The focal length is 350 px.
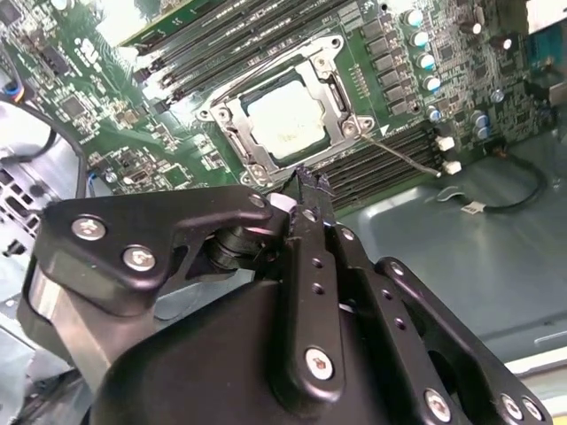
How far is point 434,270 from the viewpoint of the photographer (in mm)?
204

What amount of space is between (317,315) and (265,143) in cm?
17.7

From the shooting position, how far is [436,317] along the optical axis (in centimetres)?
10.0

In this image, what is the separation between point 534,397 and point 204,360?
0.080 m

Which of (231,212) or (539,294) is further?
(539,294)

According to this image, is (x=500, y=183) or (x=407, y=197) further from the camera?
(x=407, y=197)

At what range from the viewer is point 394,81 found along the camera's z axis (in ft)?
0.709

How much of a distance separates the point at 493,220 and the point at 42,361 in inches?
12.54

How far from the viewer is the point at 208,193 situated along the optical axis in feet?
0.335

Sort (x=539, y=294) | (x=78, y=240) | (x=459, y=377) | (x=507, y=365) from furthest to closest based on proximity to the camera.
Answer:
(x=539, y=294), (x=507, y=365), (x=459, y=377), (x=78, y=240)

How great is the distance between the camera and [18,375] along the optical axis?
246 millimetres

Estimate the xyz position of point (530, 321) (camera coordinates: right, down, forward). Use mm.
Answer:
(111, 50, 156)

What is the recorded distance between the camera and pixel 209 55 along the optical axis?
21.0cm

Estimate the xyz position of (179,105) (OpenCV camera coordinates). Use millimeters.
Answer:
(-67, -69, 229)

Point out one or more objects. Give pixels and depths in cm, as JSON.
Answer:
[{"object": "cpu cover", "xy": [232, 117], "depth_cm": 22.8}]

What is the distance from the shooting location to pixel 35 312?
0.073m

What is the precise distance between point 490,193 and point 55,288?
0.240 m

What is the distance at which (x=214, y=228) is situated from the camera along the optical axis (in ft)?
0.319
